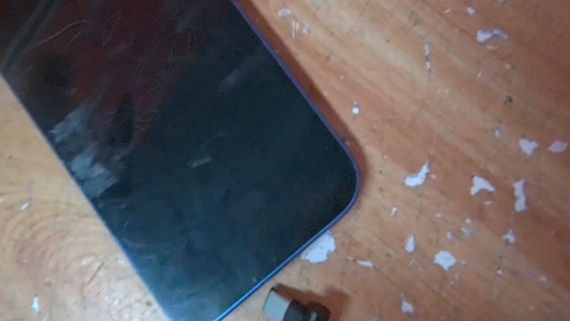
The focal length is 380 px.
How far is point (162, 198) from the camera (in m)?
0.119
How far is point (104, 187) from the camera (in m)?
0.122
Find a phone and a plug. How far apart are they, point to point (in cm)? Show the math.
Phone: pixel (205, 158), depth ~ 11.8 cm
Plug: pixel (303, 319), depth ~ 11.4 cm
Gap across the image ~ 5.4 cm
Depth gap = 11.8 - 11.4 = 0.4 cm
Total distance = sqrt(gap across the image**2 + depth gap**2) = sqrt(5.4**2 + 0.4**2) = 5.4 cm
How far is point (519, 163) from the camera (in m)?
0.110
